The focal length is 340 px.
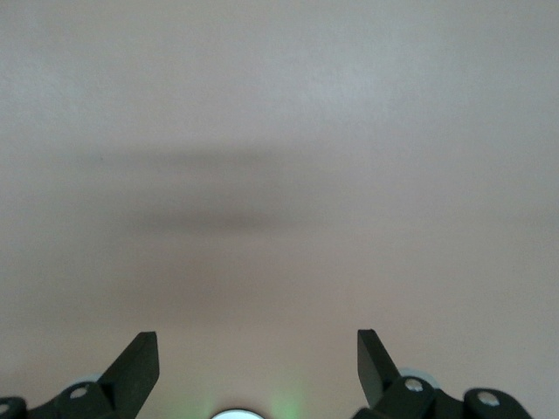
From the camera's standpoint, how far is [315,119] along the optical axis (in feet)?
1.742

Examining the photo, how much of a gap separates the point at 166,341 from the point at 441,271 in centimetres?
52.9

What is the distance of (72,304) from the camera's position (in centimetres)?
62.8

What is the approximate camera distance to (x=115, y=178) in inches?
22.12

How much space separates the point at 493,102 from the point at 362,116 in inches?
7.96

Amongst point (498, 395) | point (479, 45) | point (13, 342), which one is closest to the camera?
point (498, 395)

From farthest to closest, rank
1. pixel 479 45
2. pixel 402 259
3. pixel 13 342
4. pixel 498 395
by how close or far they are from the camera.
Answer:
pixel 13 342 → pixel 402 259 → pixel 479 45 → pixel 498 395

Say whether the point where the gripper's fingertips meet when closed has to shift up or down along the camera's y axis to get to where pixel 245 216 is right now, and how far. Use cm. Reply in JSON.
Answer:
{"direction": "up", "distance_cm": 4.9}

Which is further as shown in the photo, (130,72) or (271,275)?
(271,275)

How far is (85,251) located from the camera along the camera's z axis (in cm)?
59.9

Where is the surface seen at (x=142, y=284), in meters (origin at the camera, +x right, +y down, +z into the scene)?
(-0.253, 0.134, 0.614)

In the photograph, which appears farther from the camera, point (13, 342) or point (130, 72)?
point (13, 342)

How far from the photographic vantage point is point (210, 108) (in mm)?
529

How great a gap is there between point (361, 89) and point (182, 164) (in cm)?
30.7

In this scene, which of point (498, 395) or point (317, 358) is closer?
point (498, 395)

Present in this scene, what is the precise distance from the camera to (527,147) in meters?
0.537

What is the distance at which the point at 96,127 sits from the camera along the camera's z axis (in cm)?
54.0

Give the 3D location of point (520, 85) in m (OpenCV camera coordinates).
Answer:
(0.365, -0.193, 0.512)

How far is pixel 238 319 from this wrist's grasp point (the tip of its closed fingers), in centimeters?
49.4

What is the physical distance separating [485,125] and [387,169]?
16.5 cm

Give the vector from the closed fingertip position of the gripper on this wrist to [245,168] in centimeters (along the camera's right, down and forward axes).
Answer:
(-4.8, -13.0, 39.0)

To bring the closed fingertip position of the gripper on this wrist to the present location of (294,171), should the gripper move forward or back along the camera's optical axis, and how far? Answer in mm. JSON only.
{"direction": "forward", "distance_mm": 390}

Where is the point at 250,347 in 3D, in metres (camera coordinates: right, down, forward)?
(-0.060, 0.264, 0.648)

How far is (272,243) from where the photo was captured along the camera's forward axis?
589 millimetres

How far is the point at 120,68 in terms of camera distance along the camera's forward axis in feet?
1.690

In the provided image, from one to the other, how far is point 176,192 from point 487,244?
54.2cm

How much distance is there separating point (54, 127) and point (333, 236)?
1.612ft
